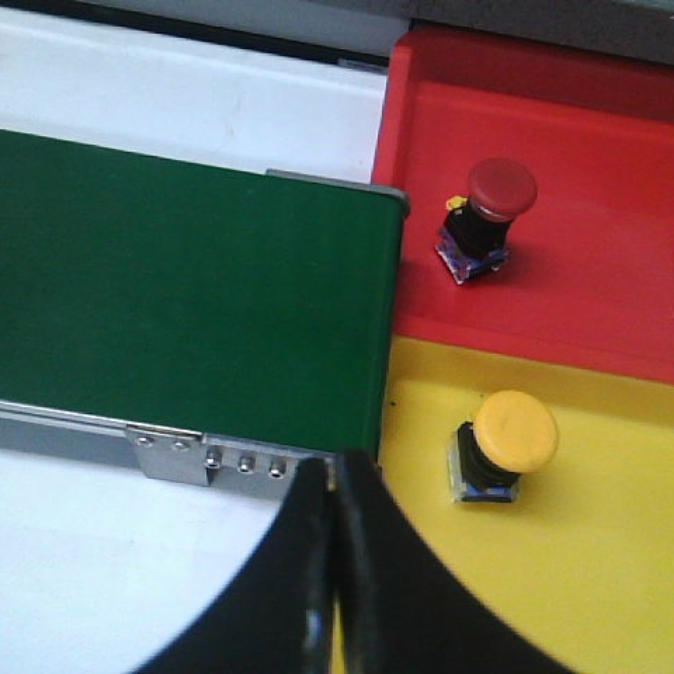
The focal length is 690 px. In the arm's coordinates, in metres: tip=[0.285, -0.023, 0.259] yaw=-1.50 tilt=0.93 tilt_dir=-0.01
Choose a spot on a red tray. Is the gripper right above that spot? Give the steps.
Red tray: pixel (643, 273)
Where the gripper would land: below the picture
Gap right in the picture ≈ 0.221 m
Gap up in the picture ≈ 0.229 m
Picture right, in the arm's axes = (cos(yaw), sin(yaw)) = (cos(-1.50), sin(-1.50)) = (0.071, -0.997)
Picture up, in the arm's axes = (-sin(yaw), cos(yaw)) = (0.997, 0.071)
Move = gap right · picture right + gap up · picture up = 0.221 · (0.071, -0.997) + 0.229 · (0.997, 0.071) = (0.244, -0.204) m
Goal = tip + move = (0.285, -0.023) + (0.244, -0.204) = (0.529, -0.227) m
Length of the move = √(0.244² + (-0.204)²) = 0.318 m
Lined up (within 0.02 m)? 0.318 ≥ 0.02, so no
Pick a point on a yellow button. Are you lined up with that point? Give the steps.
Yellow button: pixel (516, 428)
Where the gripper would land: below the picture
Gap right in the picture ≈ 0.097 m
Gap up in the picture ≈ 0.090 m
Picture right, in the arm's axes = (cos(yaw), sin(yaw)) = (cos(-1.50), sin(-1.50)) = (0.071, -0.997)
Picture up, in the arm's axes = (-sin(yaw), cos(yaw)) = (0.997, 0.071)
Move = gap right · picture right + gap up · picture up = 0.097 · (0.071, -0.997) + 0.090 · (0.997, 0.071) = (0.097, -0.090) m
Goal = tip + move = (0.285, -0.023) + (0.097, -0.090) = (0.382, -0.113) m
Length of the move = √(0.097² + (-0.090)²) = 0.132 m
Lined up (within 0.02 m)? 0.132 ≥ 0.02, so no
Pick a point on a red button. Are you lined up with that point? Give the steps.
Red button: pixel (503, 183)
Where the gripper would land: below the picture
Gap right in the picture ≈ 0.106 m
Gap up in the picture ≈ 0.226 m
Picture right, in the arm's axes = (cos(yaw), sin(yaw)) = (cos(-1.50), sin(-1.50)) = (0.071, -0.997)
Picture up, in the arm's axes = (-sin(yaw), cos(yaw)) = (0.997, 0.071)
Move = gap right · picture right + gap up · picture up = 0.106 · (0.071, -0.997) + 0.226 · (0.997, 0.071) = (0.233, -0.090) m
Goal = tip + move = (0.285, -0.023) + (0.233, -0.090) = (0.518, -0.113) m
Length of the move = √(0.233² + (-0.090)²) = 0.250 m
Lined up (within 0.02 m)? 0.250 ≥ 0.02, so no
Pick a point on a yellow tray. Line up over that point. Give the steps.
Yellow tray: pixel (633, 560)
Where the gripper would land: below the picture
Gap right in the picture ≈ 0.174 m
Gap up in the picture ≈ 0.052 m
Picture right, in the arm's axes = (cos(yaw), sin(yaw)) = (cos(-1.50), sin(-1.50)) = (0.071, -0.997)
Picture up, in the arm's axes = (-sin(yaw), cos(yaw)) = (0.997, 0.071)
Move = gap right · picture right + gap up · picture up = 0.174 · (0.071, -0.997) + 0.052 · (0.997, 0.071) = (0.064, -0.170) m
Goal = tip + move = (0.285, -0.023) + (0.064, -0.170) = (0.349, -0.193) m
Length of the move = √(0.064² + (-0.170)²) = 0.182 m
Lined up already (within 0.02 m)? 0.182 ≥ 0.02, so no
